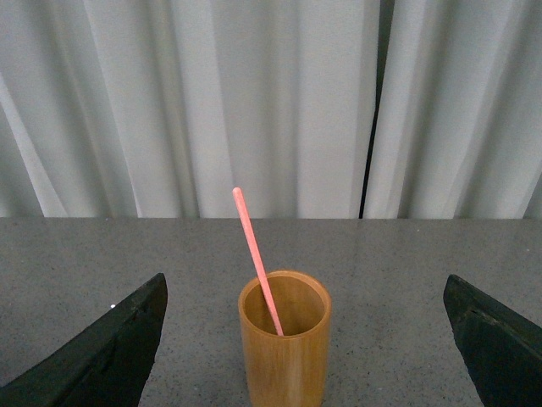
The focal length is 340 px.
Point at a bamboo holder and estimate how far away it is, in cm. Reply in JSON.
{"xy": [284, 360], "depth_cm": 27.5}
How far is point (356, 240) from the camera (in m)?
0.597
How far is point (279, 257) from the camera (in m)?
0.561
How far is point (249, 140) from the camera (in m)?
0.597
